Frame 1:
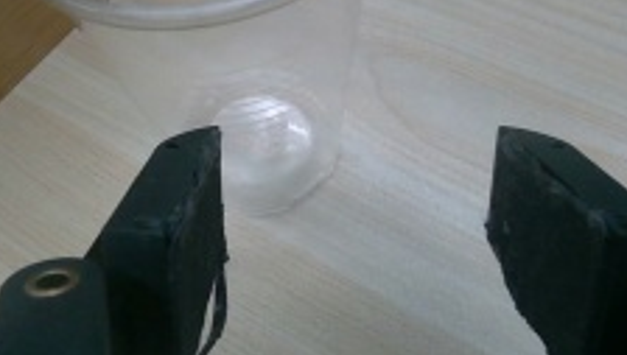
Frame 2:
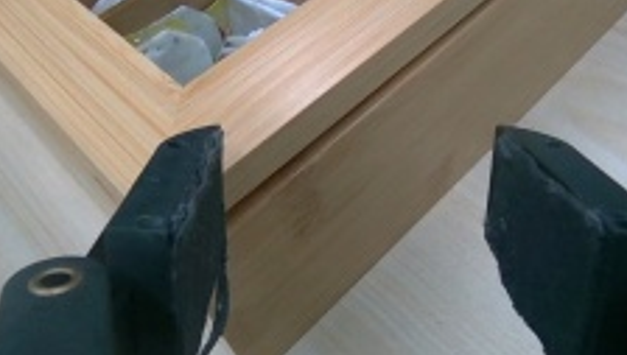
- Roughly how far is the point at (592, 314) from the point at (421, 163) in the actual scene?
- 0.110 m.
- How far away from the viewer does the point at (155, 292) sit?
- 0.070 m.
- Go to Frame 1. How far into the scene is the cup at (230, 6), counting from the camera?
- 0.087 m.
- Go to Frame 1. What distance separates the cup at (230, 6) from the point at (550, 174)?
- 0.050 m.
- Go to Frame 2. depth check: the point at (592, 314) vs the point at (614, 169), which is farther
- The point at (614, 169).
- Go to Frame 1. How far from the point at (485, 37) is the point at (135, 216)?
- 0.161 m.
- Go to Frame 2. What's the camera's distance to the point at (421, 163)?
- 0.180 m.
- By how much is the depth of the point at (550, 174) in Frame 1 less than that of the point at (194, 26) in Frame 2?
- 0.100 m.
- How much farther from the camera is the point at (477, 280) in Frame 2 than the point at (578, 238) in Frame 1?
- 0.117 m.
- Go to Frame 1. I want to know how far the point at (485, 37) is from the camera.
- 0.202 m.
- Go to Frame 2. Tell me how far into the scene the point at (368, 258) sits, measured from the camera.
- 0.192 m.
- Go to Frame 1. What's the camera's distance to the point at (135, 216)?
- 0.072 m.
